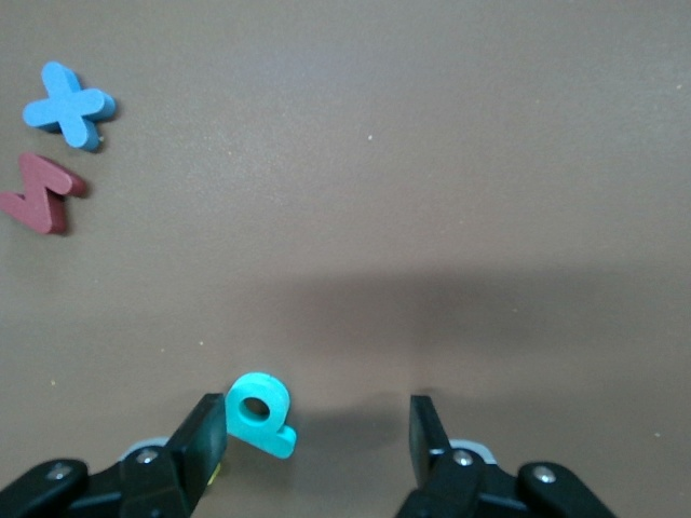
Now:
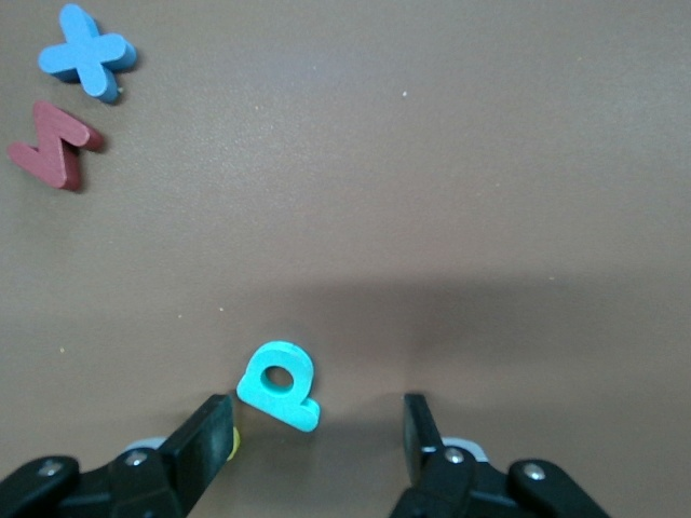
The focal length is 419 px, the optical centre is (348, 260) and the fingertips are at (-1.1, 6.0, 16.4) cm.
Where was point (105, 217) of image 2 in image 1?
[90, 257]
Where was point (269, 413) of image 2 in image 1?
[247, 442]
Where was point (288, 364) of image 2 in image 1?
[264, 396]
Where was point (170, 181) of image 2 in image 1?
[150, 223]
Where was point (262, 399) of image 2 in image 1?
[241, 429]
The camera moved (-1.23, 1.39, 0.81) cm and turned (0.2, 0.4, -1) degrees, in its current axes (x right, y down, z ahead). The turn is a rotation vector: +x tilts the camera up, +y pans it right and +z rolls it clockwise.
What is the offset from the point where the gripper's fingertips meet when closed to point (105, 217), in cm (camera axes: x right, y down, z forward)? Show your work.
In image 1: (90, 257)
Lens distortion: small
Corrected for the turn = (90, 257) rotated by (-0.2, -0.4, 1) degrees = (86, 254)
Parallax in y = 254 − 217 = 37 px
Pixels from centre = 254 − 260 = -6 px
Depth = (focal length × move down − pixels from centre × move ahead) / parallax = (419 × 1.39 − (-6) × 0.81) / 37 = (582.41 − (-4.86)) / 37 = 587.27 / 37 = 15.9 cm
Right of the camera = (x − centre x) × depth / focal length = (105 − 348) × 15.9 / 419 = -9.2 cm
Down from the camera = (y − centre y) × depth / focal length = (217 − 260) × 15.9 / 419 = -1.6 cm
Offset = (right, down, depth) − fingertips = (-9.2, -1.6, 15.9) − (-1.1, 6.0, 16.4) = (-8.1, -7.6, -0.5) cm
Between the fingers? no
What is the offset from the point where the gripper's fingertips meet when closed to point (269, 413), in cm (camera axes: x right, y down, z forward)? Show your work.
In image 1: (247, 442)
Lens distortion: small
Corrected for the turn = (247, 442) rotated by (-0.2, -0.4, 1) degrees = (241, 442)
Parallax in y = 442 − 413 = 29 px
Pixels from centre = 442 − 260 = 182 px
Depth = (focal length × move down − pixels from centre × move ahead) / parallax = (419 × 1.39 − 182 × 0.81) / 29 = (582.41 − 147.42) / 29 = 434.99 / 29 = 15.0 cm
Right of the camera = (x − centre x) × depth / focal length = (269 − 348) × 15.0 / 419 = -2.8 cm
Down from the camera = (y − centre y) × depth / focal length = (413 − 260) × 15.0 / 419 = 5.5 cm
Offset = (right, down, depth) − fingertips = (-2.8, 5.5, 15.0) − (-1.1, 6.0, 16.4) = (-1.7, -0.5, -1.4) cm
Between the fingers? yes
